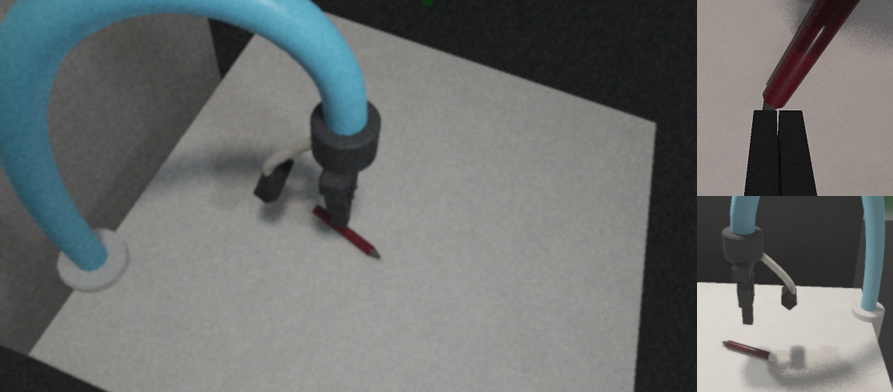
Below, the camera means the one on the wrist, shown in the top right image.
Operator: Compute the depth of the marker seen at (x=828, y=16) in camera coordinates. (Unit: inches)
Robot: Approx. 5.0 in
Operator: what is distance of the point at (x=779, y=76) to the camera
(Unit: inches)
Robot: Approx. 6.3 in
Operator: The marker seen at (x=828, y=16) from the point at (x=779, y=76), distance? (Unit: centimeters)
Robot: Approx. 4.9 cm
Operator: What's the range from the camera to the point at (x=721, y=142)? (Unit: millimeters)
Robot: Approx. 237 mm
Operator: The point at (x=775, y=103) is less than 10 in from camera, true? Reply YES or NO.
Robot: YES
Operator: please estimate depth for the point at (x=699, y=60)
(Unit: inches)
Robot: Approx. 6.5 in
